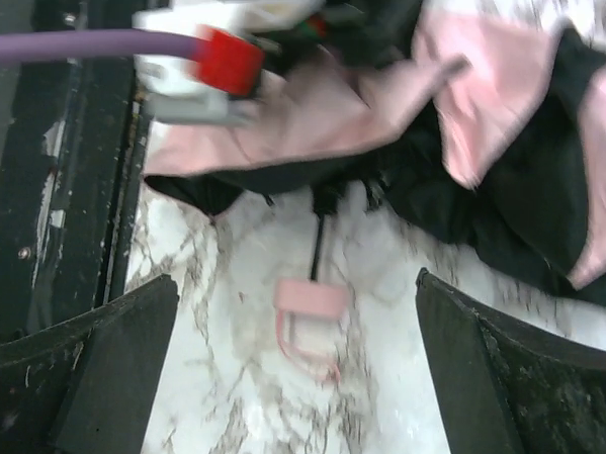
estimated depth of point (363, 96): 23.8 centimeters
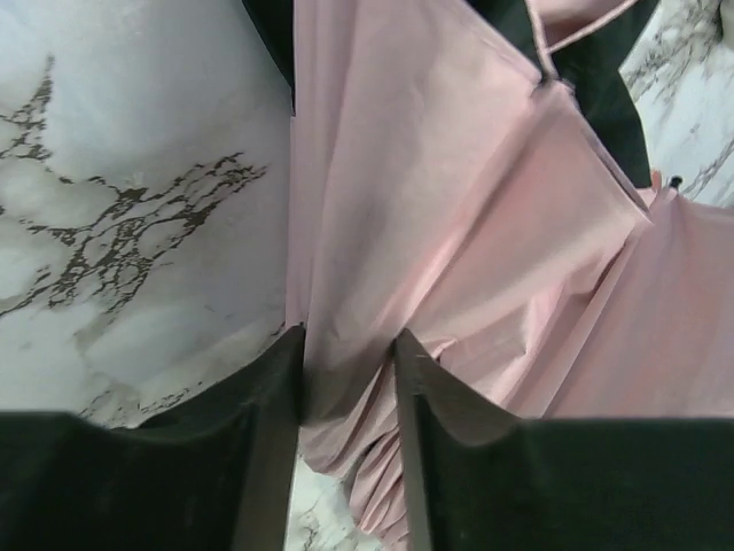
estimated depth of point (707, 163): 35.3 centimeters
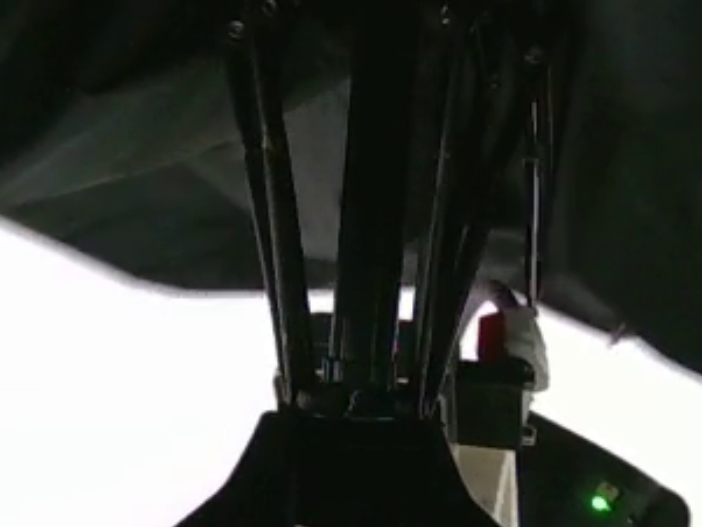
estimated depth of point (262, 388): 77.9 centimeters
